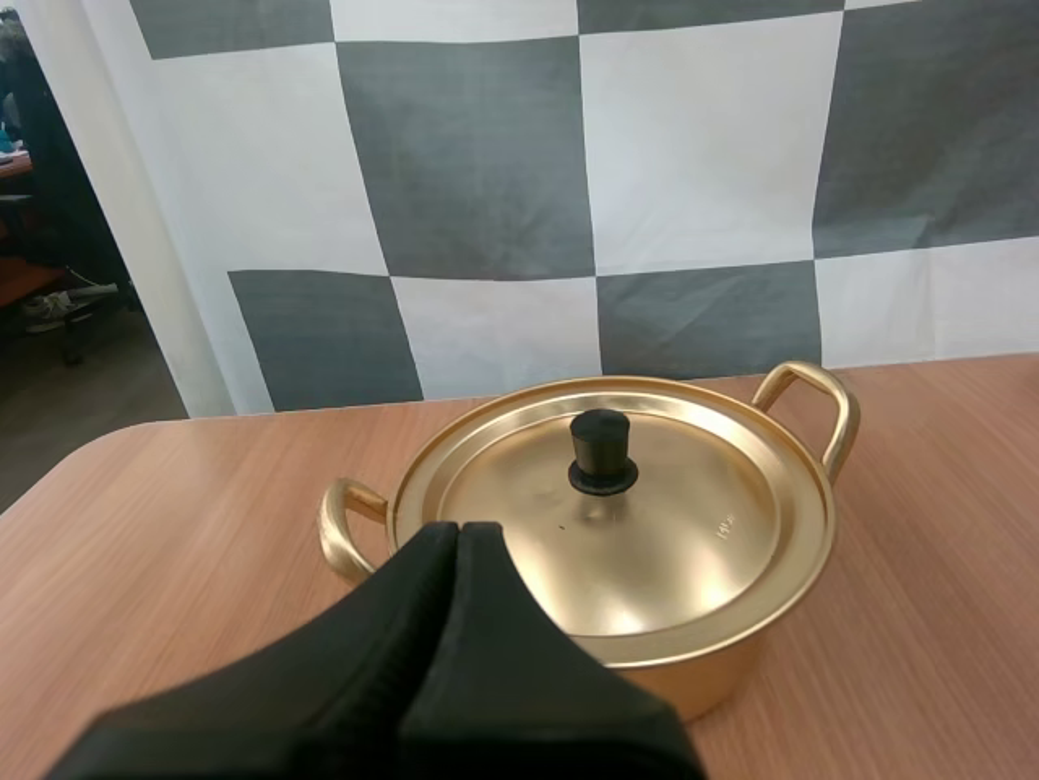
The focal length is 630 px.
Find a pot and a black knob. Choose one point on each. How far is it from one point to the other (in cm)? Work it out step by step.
Pot: pixel (666, 515), depth ≈ 22.8 cm
Black knob: pixel (604, 470), depth ≈ 23.9 cm
Difference across the image ≈ 2.6 cm
Depth difference = 23.9 − 22.8 = 1.1 cm
Total distance = √(difference across the image² + depth difference²) = √(2.6² + 1.1²) = 2.8 cm
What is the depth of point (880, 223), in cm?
43.5
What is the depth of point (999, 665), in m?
0.241
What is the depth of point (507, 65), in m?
0.408
